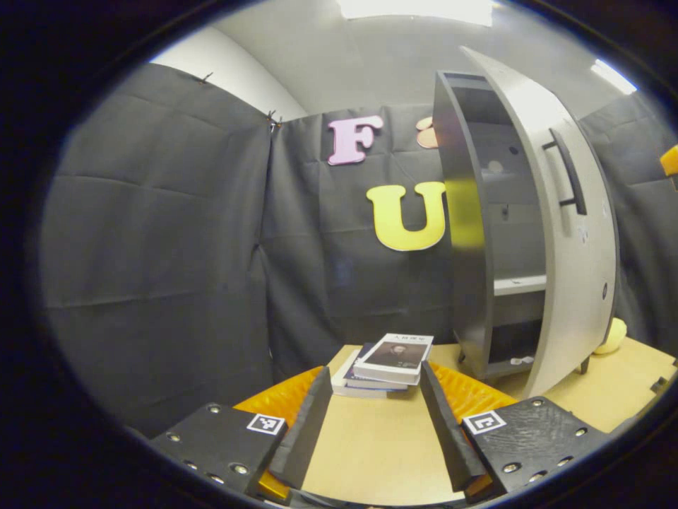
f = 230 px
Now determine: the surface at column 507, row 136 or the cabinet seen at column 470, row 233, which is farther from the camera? The surface at column 507, row 136.
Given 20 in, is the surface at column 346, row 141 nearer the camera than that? No.
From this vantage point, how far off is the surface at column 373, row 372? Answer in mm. 511 mm.
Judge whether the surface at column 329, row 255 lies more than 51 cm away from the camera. Yes.
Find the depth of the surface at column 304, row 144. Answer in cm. 120.1 cm.
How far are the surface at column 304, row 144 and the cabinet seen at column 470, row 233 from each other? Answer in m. 1.152 m.
